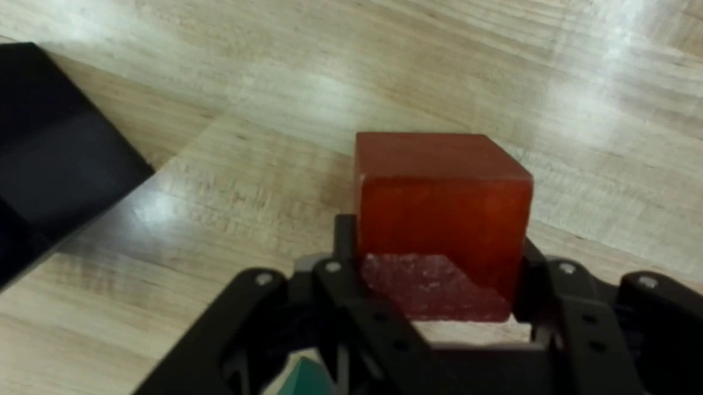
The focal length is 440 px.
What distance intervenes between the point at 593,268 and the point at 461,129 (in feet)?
0.286

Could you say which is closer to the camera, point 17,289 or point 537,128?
point 537,128

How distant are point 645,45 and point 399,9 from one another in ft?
0.296

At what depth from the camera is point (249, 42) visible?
0.534ft

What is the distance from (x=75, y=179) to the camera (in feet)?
0.457

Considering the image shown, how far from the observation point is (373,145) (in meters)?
0.151

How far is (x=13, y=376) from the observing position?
223mm

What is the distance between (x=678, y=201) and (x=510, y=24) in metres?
0.101

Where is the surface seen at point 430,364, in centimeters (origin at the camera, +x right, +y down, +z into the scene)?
(1.4, 3.0, 7.9)

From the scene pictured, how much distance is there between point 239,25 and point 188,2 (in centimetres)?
2.0

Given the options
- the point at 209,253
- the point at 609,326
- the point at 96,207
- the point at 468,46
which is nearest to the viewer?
the point at 609,326

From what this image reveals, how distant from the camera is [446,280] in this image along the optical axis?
0.434ft

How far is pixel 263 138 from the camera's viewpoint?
6.89 inches

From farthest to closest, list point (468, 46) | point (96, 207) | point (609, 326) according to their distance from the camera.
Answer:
point (468, 46), point (96, 207), point (609, 326)

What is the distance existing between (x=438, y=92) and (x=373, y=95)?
25mm

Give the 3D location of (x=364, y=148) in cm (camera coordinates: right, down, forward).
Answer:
(0.4, -1.6, 14.8)

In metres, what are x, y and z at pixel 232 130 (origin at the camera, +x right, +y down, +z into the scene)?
(-0.048, -0.027, 0.174)

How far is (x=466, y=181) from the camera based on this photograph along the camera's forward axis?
4.75 inches

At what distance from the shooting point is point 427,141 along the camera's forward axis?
0.159 m

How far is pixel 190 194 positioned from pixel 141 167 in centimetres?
2.2

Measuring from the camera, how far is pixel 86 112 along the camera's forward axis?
164 mm

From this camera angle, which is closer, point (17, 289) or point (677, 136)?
point (677, 136)

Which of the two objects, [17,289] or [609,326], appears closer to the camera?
[609,326]
